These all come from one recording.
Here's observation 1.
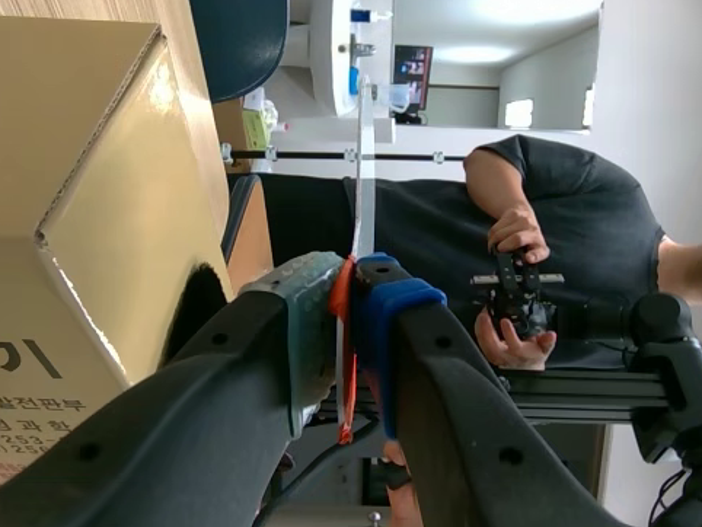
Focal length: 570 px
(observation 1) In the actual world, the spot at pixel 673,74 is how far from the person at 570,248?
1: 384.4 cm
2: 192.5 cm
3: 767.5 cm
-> 2
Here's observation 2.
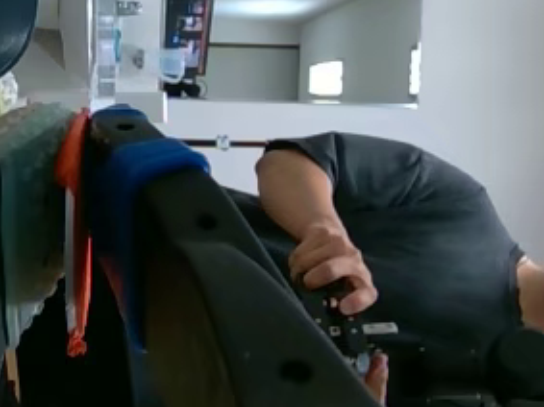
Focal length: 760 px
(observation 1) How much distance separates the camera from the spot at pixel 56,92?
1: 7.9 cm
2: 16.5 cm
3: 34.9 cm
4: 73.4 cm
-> 2
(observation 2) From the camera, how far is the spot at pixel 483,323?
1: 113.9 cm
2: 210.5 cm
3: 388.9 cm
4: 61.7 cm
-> 1
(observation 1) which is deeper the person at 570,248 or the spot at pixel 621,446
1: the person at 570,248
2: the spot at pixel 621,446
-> 2
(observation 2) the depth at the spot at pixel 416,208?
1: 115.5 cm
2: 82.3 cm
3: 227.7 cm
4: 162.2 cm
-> 1
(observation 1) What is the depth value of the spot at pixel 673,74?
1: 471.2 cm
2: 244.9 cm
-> 2
